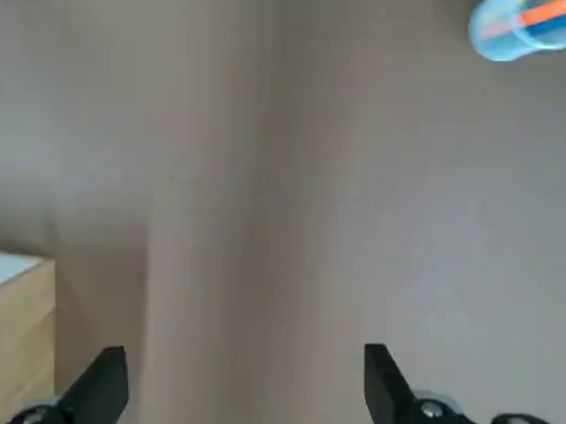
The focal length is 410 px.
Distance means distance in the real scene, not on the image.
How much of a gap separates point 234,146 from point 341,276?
23.7 cm

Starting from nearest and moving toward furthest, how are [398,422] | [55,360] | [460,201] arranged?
[398,422]
[460,201]
[55,360]

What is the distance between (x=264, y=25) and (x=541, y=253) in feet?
1.621

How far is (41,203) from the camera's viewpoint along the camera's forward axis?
55.4 centimetres

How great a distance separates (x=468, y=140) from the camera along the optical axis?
54.5cm

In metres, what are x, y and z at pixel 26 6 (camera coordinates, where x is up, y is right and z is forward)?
(0.266, -0.332, 0.504)

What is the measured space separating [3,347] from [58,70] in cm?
35.5

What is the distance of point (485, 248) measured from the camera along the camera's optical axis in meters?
0.574

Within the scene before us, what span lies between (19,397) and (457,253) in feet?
2.038

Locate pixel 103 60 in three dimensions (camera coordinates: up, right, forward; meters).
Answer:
(0.199, -0.236, 0.518)

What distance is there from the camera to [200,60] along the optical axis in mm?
520

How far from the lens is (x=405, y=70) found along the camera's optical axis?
527 millimetres

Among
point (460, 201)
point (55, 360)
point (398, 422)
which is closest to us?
point (398, 422)

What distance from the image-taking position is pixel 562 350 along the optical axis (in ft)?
1.985

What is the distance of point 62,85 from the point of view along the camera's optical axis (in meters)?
0.524

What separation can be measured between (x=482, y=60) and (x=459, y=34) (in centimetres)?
4.6

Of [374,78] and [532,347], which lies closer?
[374,78]

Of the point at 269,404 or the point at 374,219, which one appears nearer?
the point at 374,219

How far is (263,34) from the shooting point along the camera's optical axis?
1.691 feet

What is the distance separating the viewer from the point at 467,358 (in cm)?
60.6

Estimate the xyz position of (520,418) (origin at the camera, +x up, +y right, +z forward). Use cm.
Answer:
(-4.7, 5.4, 9.3)

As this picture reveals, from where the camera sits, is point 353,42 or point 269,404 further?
point 269,404

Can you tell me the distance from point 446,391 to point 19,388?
600mm
